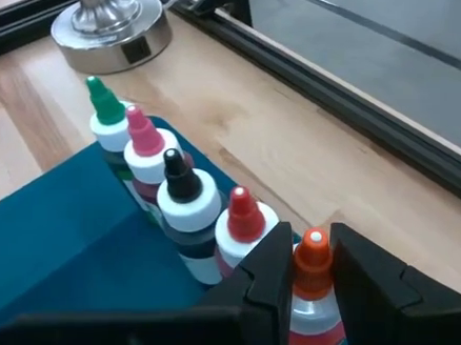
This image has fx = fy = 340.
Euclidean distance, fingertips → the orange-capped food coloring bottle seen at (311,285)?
0.017 m
